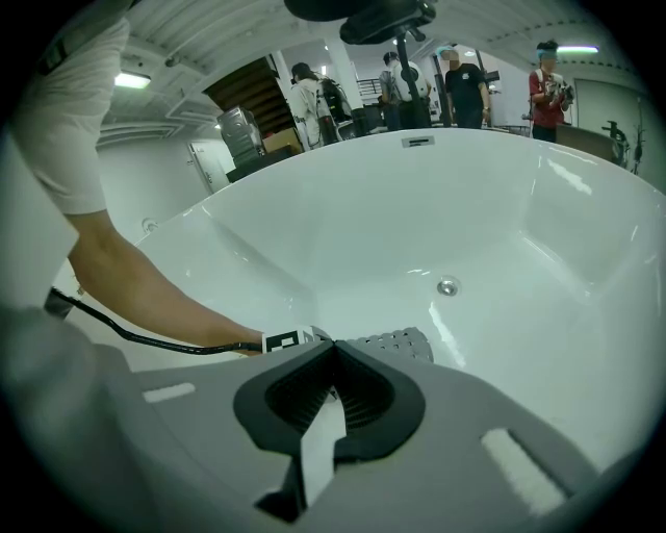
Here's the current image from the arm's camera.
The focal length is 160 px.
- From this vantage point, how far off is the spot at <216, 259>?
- Around 0.50 metres
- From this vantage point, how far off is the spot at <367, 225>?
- Around 0.47 metres
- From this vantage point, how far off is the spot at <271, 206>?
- Around 0.43 metres
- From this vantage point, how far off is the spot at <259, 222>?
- Around 0.45 metres
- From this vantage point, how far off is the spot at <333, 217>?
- Around 0.46 metres
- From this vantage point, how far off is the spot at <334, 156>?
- Around 0.37 metres
